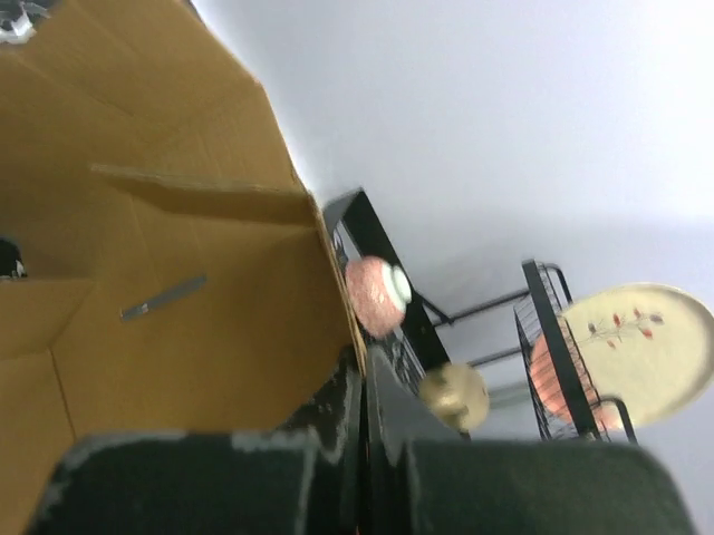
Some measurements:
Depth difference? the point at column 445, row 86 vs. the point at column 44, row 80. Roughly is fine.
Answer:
399 mm.
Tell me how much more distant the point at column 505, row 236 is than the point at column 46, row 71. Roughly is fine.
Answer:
521 mm.
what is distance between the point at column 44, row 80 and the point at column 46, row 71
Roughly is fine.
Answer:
5 mm.
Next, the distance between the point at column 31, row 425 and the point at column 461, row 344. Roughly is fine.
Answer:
683 mm.
